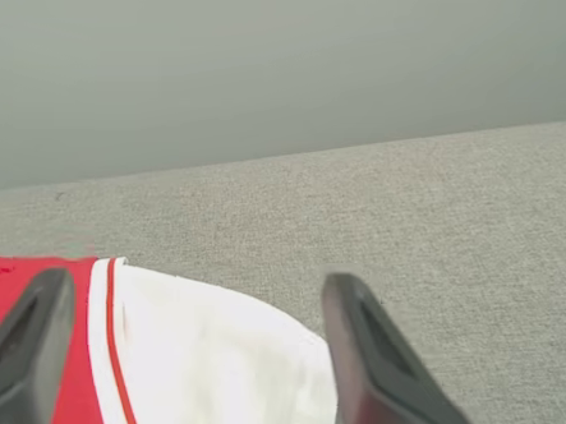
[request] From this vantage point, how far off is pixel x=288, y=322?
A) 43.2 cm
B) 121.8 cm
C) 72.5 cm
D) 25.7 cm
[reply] D) 25.7 cm
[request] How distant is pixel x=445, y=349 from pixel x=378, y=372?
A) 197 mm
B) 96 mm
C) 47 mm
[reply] A) 197 mm
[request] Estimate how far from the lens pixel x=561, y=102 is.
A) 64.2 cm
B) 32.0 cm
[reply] A) 64.2 cm
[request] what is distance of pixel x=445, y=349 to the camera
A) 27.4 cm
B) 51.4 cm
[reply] A) 27.4 cm
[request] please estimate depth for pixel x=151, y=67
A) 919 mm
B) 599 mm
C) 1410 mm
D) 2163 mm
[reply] B) 599 mm
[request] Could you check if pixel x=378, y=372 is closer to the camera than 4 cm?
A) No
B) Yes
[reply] A) No
